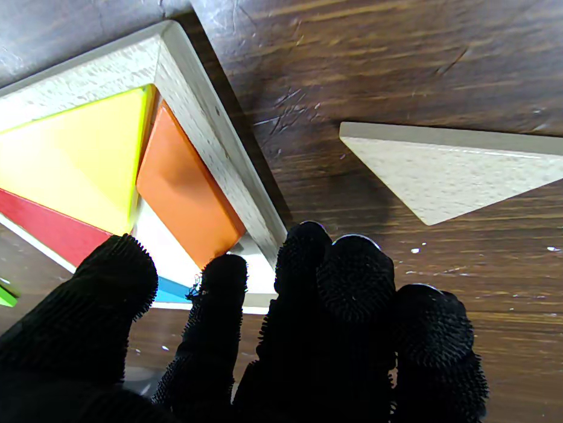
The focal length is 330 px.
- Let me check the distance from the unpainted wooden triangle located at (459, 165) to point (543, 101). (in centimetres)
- Looks like 2.4 cm.
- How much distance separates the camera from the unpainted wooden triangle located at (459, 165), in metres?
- Its depth is about 0.097 m.
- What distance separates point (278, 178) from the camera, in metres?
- Somewhere near 0.126 m.
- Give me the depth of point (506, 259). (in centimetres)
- The camera is 13.9 cm from point (506, 259).
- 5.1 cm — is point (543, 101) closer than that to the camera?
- no
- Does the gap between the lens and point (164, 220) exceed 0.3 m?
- no
